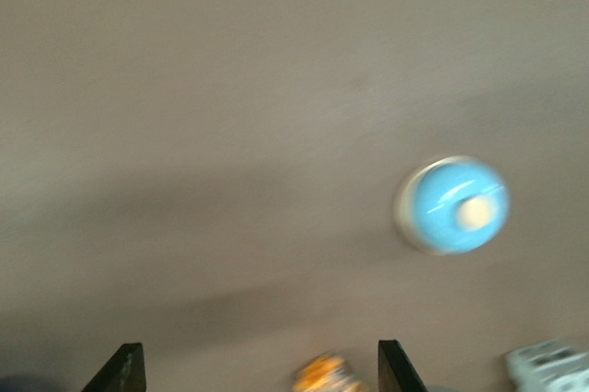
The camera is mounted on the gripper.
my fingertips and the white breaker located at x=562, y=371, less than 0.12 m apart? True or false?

False.

